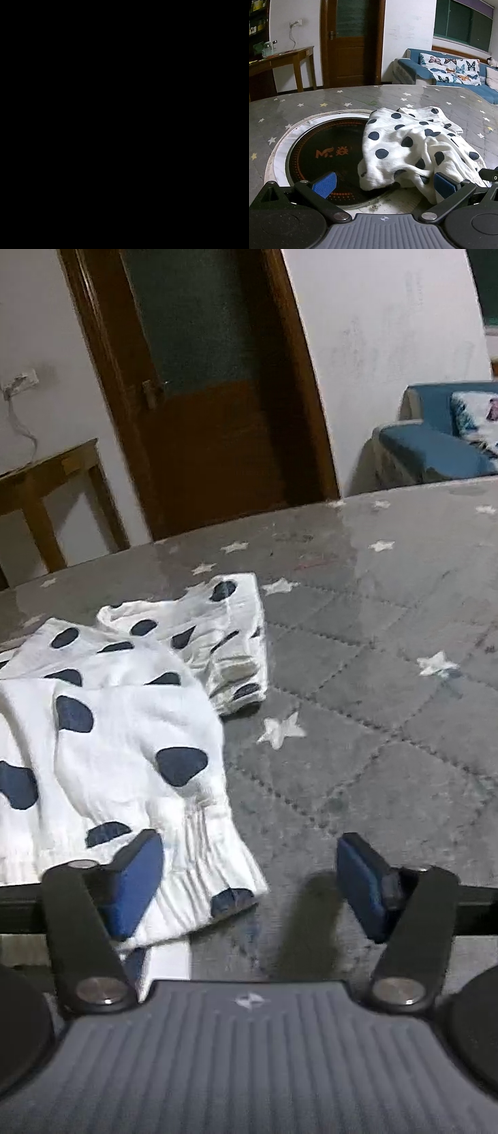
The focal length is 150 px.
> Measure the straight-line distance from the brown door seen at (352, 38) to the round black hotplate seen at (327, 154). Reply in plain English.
It comes to 2.21 metres.
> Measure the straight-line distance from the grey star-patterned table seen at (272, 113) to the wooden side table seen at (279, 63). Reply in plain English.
It comes to 1.11 metres.
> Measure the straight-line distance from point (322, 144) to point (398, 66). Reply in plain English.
It comes to 1.82 metres.
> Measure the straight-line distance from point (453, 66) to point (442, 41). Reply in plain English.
It comes to 0.79 metres.
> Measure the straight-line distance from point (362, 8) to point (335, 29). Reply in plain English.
It comes to 0.51 metres.
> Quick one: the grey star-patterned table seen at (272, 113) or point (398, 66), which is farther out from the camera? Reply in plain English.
point (398, 66)
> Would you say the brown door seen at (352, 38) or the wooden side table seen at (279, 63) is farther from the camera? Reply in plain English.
The brown door, it's more distant.
